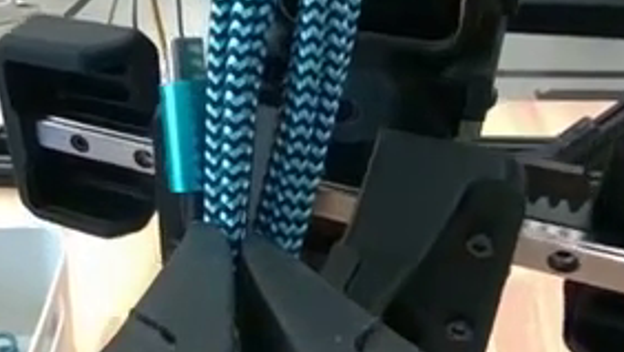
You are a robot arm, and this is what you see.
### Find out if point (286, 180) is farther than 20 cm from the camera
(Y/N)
N

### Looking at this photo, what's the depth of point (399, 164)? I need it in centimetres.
It's 14.4 cm away.

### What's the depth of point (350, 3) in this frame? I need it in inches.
That's 4.1 in.

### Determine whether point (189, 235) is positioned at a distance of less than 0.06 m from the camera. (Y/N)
N

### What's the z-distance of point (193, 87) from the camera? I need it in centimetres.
Depth: 10.5 cm.

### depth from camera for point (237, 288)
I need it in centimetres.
9.1 cm or so.

